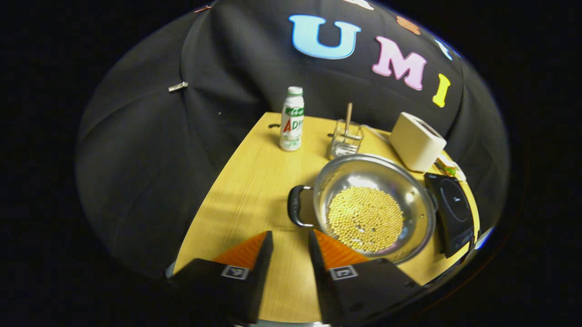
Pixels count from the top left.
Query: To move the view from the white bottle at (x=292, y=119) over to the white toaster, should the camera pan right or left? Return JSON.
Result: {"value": "right"}
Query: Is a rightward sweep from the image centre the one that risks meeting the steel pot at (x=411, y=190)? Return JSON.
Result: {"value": "yes"}
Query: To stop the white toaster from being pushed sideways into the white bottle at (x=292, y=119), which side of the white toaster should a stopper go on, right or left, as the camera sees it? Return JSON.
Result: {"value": "left"}
